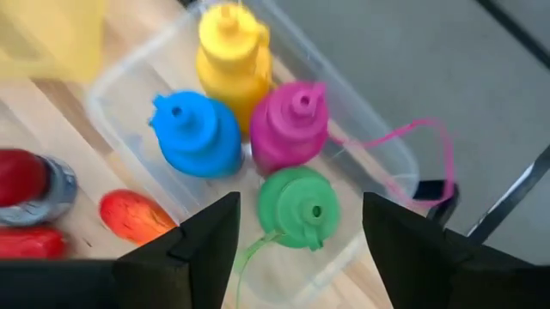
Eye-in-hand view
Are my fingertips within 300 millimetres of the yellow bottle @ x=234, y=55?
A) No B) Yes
B) Yes
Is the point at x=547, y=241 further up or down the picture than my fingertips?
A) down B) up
A) down
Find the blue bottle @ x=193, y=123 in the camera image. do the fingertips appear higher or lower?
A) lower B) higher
A) lower
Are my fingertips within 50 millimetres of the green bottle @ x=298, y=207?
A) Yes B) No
B) No
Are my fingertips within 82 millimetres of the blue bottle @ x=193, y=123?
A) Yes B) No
B) No
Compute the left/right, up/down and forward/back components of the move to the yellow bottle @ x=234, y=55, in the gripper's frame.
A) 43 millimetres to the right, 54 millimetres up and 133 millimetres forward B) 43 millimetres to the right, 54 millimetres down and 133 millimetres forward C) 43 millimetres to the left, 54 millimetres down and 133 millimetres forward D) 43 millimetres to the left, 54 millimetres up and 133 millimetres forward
D) 43 millimetres to the left, 54 millimetres up and 133 millimetres forward
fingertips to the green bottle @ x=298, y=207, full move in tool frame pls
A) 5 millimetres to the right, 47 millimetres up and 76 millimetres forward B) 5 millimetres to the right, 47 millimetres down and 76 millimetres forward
B) 5 millimetres to the right, 47 millimetres down and 76 millimetres forward
